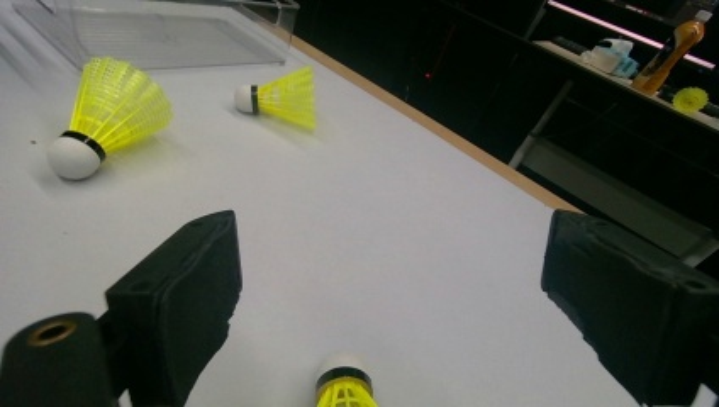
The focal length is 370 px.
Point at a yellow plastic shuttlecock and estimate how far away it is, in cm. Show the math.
Location: (122, 107)
Edges: (56, 139), (150, 78)
Size in the image = √((150 - 56)² + (139 - 78)²) = 112 px
True size ≈ 7.1 cm
Depth = focal length × true size / size in the image = 370 × 7.1 / 112 = 23.5 cm
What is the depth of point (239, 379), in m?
0.176
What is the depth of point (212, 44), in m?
0.408
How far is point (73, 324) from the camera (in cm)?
5.8
